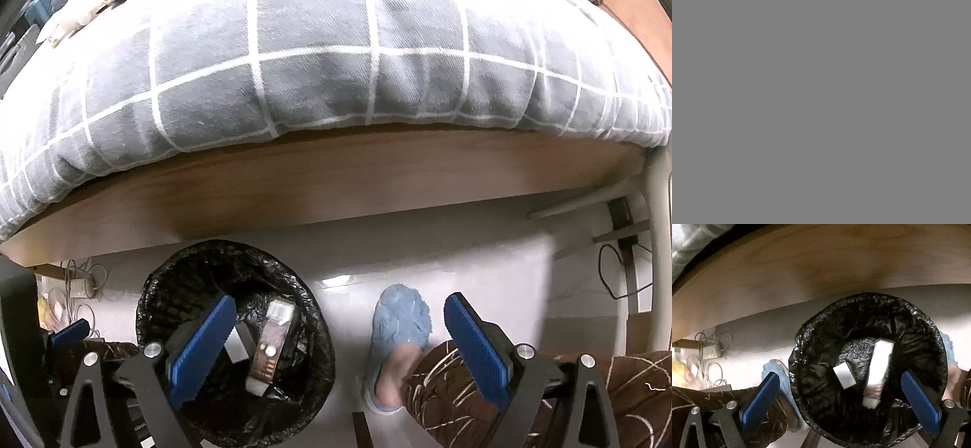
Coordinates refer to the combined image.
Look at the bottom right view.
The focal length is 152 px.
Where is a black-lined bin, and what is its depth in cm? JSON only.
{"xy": [934, 343], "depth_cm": 22.9}
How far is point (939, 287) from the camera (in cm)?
46.8
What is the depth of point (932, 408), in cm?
6.3
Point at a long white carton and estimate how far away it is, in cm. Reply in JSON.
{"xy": [879, 365], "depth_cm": 37.4}
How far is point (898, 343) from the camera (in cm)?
34.4
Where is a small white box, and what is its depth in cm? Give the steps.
Pixel: (844, 376)
Edge pixels: (839, 365), (850, 386)
Apparent span = √((850 − 839)² + (386 − 365)²) = 24 px
True span ≈ 6.8 cm
Depth = focal length × true span / apparent span = 152 × 6.8 / 24 = 43.1 cm
